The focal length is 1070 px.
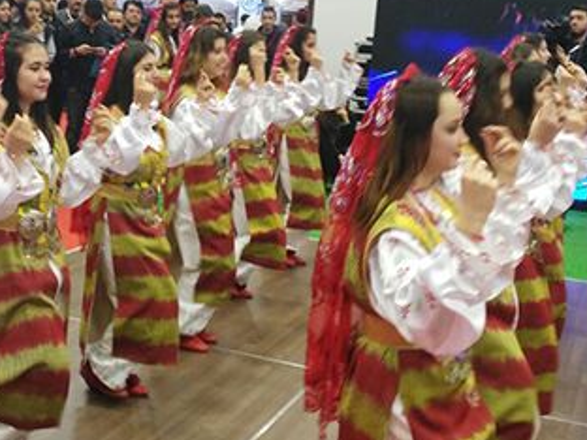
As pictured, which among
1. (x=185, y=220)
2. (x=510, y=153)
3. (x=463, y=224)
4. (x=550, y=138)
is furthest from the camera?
(x=185, y=220)

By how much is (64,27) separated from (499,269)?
7185 mm

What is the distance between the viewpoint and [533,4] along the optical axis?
999 centimetres

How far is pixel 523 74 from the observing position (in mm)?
3991

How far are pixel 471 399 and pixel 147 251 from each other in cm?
190

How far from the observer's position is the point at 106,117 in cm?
357

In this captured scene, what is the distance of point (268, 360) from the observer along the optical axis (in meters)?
4.93

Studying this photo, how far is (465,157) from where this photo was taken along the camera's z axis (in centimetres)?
282

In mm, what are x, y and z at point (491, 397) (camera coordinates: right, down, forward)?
(555, 497, 3150)

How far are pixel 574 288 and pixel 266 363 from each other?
2807 millimetres

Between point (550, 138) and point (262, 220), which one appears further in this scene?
point (262, 220)

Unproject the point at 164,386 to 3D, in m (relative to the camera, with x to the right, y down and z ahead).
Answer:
(-0.53, 0.68, 4.46)

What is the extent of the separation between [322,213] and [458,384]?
4246mm

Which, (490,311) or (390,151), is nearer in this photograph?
(390,151)

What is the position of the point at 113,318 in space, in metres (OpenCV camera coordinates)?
(-0.69, 0.38, 4.13)

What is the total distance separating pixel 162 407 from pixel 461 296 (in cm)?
237

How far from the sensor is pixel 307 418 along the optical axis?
4276mm

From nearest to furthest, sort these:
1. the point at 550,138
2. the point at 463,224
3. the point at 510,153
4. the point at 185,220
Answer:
1. the point at 463,224
2. the point at 510,153
3. the point at 550,138
4. the point at 185,220

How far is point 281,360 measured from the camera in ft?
16.2

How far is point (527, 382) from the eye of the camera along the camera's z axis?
125 inches

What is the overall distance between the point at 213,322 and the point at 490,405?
2.46 metres

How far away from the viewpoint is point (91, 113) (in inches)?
145
